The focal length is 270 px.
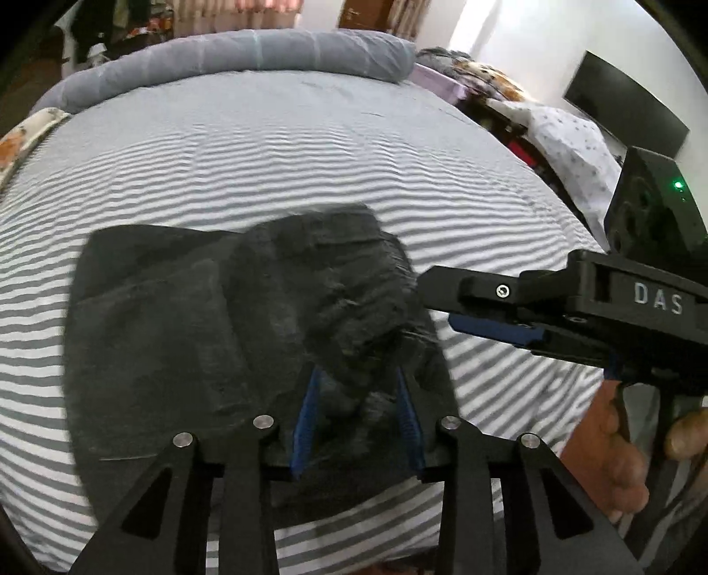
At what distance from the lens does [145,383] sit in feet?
0.432

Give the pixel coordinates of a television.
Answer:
(620, 102)

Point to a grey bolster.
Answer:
(248,53)

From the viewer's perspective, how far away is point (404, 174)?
14.35 inches

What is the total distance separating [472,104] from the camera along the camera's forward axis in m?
1.506

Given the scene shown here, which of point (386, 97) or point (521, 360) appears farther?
point (386, 97)

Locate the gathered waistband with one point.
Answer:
[354, 288]

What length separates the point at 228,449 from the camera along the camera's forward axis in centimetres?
6.0

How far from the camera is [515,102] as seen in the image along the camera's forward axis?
1220 mm

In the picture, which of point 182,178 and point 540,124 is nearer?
point 182,178

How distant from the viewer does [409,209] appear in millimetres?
318

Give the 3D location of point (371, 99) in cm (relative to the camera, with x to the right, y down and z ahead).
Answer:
(4.6, -53.6, 58.8)

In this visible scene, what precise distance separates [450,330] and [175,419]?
0.231 m

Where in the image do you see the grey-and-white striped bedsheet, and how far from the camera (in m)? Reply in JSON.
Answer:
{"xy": [288, 146], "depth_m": 0.339}

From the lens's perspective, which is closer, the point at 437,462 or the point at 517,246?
the point at 437,462

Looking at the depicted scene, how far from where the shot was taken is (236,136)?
0.332 metres

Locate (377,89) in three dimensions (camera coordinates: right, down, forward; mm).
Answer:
(74, -682, 691)

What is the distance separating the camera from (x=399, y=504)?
0.149 m

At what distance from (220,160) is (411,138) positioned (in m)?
0.369

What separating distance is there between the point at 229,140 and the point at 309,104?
0.244 meters

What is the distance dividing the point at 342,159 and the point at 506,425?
379 mm
